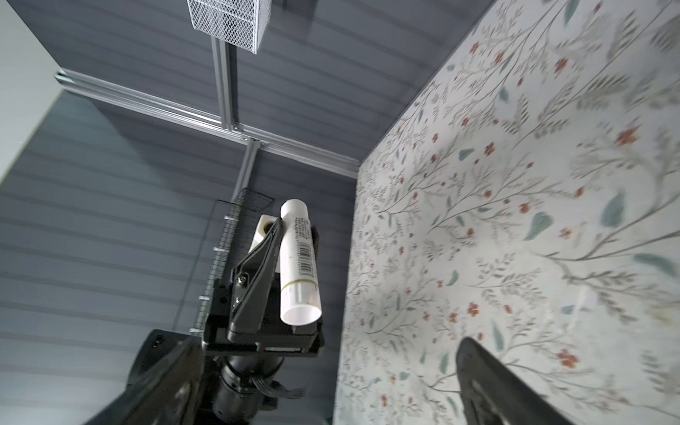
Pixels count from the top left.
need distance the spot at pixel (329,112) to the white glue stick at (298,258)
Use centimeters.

approximately 64.2 centimeters

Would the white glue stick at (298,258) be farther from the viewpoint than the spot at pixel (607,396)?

no

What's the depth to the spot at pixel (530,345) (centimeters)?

approximately 26.0 centimeters

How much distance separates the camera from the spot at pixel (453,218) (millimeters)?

approximately 397 millimeters

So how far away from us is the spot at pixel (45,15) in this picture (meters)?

approximately 0.555 meters

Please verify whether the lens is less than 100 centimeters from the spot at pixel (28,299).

yes

